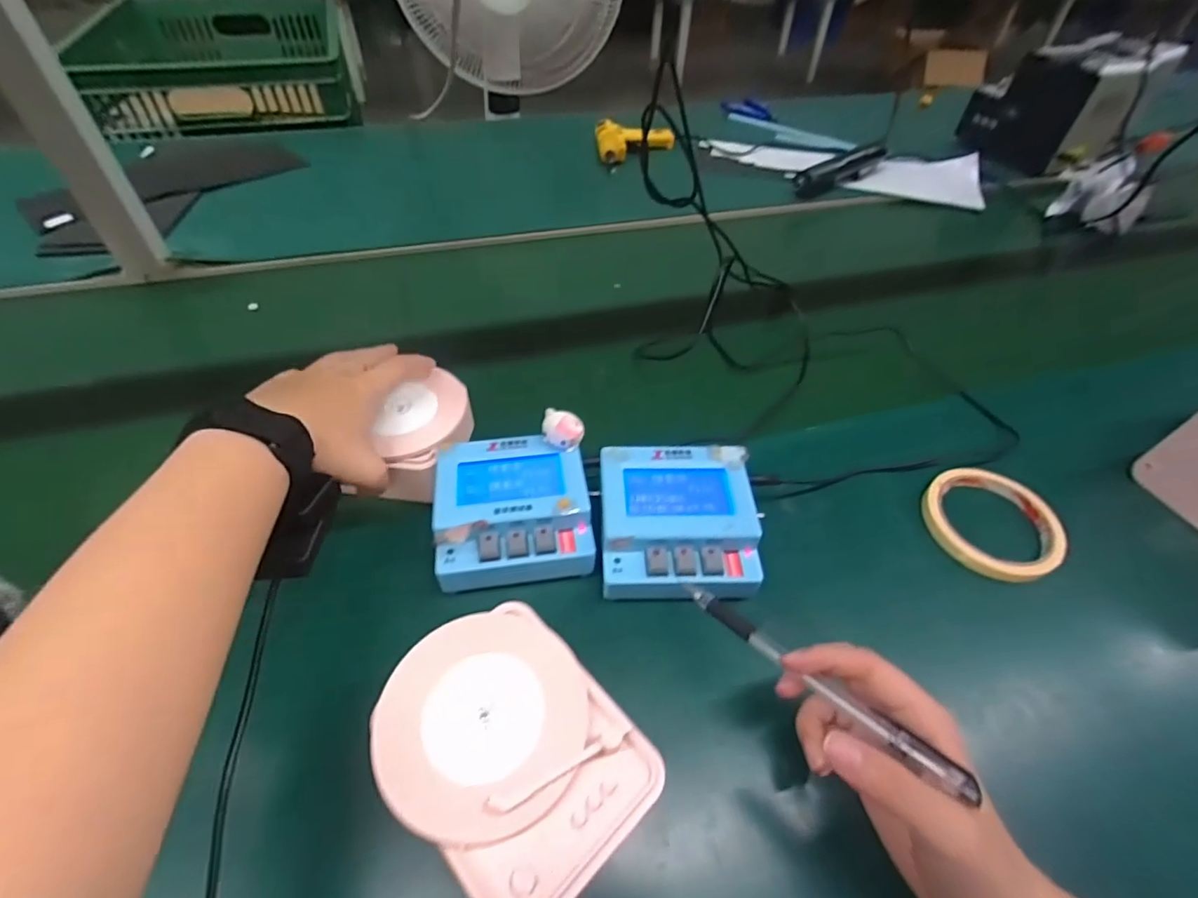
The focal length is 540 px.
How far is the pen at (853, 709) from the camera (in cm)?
27.0
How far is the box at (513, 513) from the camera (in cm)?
37.0
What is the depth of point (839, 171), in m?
0.794
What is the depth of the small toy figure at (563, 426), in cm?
38.2
